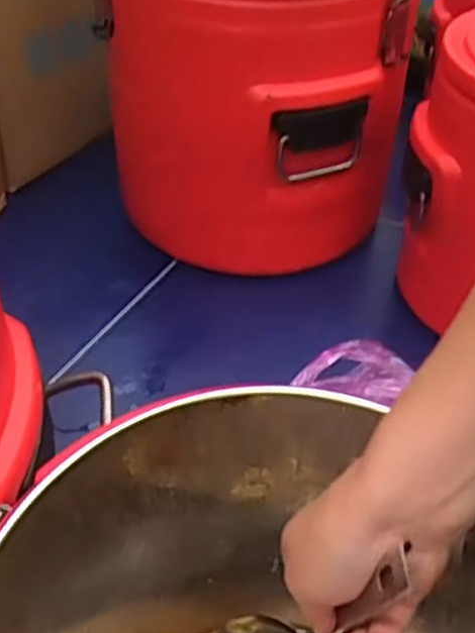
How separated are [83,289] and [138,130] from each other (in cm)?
22.1

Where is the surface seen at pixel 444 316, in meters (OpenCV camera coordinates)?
(0.248, 0.000, 0.885)

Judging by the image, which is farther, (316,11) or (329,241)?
(329,241)

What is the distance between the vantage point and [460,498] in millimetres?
326

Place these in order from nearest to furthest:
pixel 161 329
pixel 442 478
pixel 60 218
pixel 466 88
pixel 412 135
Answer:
pixel 442 478
pixel 466 88
pixel 412 135
pixel 161 329
pixel 60 218

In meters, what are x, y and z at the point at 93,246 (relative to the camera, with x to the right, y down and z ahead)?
(-0.192, -0.093, 0.988)

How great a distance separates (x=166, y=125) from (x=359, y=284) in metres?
0.355

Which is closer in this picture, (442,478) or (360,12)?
(442,478)

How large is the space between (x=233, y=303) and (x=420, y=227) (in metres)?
0.262

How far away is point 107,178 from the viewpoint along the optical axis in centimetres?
101.8

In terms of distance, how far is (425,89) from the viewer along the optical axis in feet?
4.197

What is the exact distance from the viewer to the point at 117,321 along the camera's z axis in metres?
0.867

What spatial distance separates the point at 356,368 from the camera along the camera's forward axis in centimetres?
72.8

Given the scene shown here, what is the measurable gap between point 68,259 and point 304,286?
31.8 centimetres

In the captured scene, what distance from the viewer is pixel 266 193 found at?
0.861 m

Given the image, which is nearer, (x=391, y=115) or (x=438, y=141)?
(x=438, y=141)

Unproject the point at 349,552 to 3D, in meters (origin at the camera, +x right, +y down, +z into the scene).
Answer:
(0.051, 0.107, 0.334)

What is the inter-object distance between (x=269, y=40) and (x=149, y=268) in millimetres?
327

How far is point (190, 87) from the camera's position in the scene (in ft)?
2.591

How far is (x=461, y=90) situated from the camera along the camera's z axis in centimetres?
72.5

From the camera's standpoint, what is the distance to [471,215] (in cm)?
78.1

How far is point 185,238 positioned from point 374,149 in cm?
25.8

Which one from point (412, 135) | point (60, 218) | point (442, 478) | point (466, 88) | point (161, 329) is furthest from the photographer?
point (60, 218)
